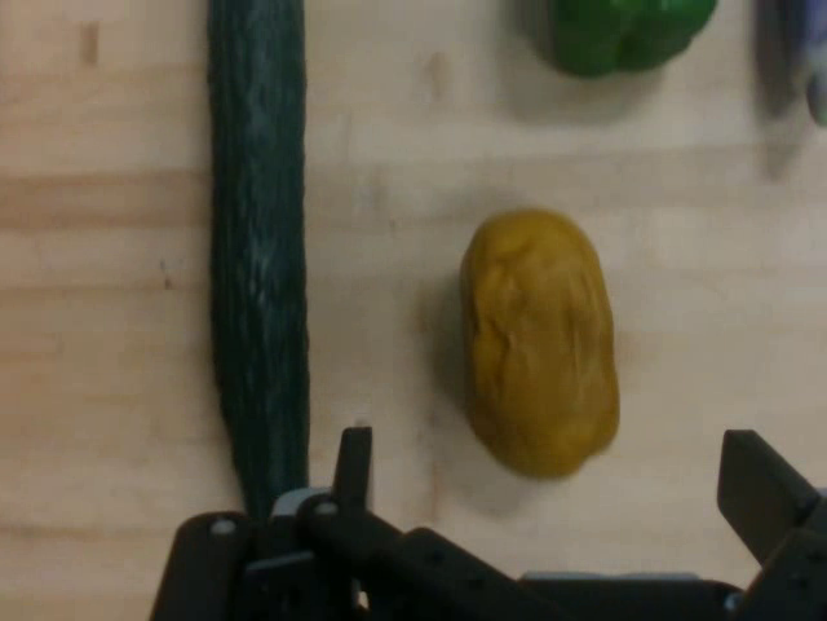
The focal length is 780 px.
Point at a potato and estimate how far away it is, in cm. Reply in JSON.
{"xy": [539, 343], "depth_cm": 25.5}
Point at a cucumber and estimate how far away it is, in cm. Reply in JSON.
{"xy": [259, 245], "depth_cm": 28.1}
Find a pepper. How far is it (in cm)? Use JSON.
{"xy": [622, 27], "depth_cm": 28.0}
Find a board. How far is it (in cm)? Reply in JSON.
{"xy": [105, 325], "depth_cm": 31.8}
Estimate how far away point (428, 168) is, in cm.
31.9
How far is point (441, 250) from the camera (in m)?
0.31
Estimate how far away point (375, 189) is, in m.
0.32
